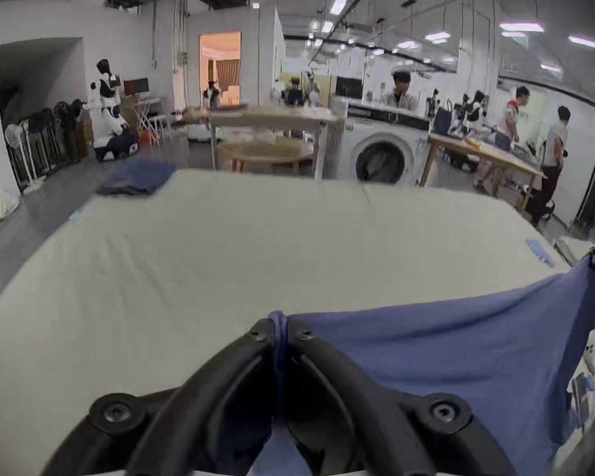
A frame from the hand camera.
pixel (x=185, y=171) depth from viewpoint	82.2 centimetres
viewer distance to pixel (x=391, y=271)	51.0 centimetres
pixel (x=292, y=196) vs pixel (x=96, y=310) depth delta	44.4 centimetres
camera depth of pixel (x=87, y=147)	275.8 centimetres
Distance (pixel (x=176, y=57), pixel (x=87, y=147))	317.8 centimetres
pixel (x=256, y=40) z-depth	424.3 centimetres
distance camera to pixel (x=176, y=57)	384.1 centimetres
